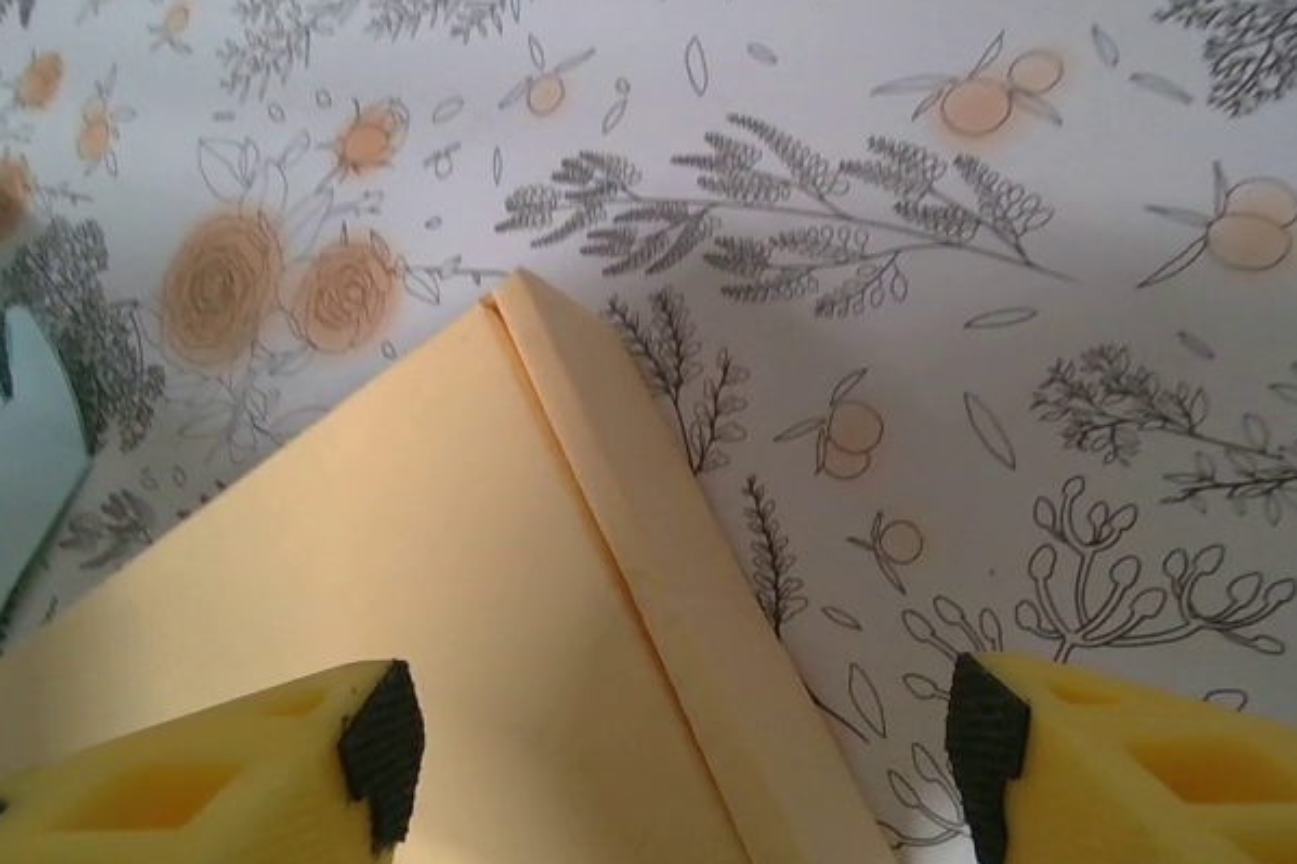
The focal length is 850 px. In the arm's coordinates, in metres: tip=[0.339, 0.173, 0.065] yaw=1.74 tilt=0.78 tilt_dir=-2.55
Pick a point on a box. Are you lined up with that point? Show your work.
Box: at (408, 594)
Where the gripper would land, going straight down: (714, 688)
Offset right in the picture ≈ -0.047 m
Offset up in the picture ≈ 0.011 m
Picture right, in the arm's axes = (cos(yaw), sin(yaw)) = (cos(1.74), sin(1.74)) = (-0.168, 0.986)
Picture up, in the arm's axes = (-sin(yaw), cos(yaw)) = (-0.986, -0.168)
Move = offset right * picture right + offset up * picture up = -0.047 * (-0.168, 0.986) + 0.011 * (-0.986, -0.168) = (-0.003, -0.048) m
Target = tip + move = (0.339, 0.173) + (-0.003, -0.048) = (0.336, 0.125) m
Distance to move = sqrt((-0.003)^2 + (-0.048)^2) = 0.048 m
Lined up (within 0.02 m)? 0.048 >= 0.02, so no
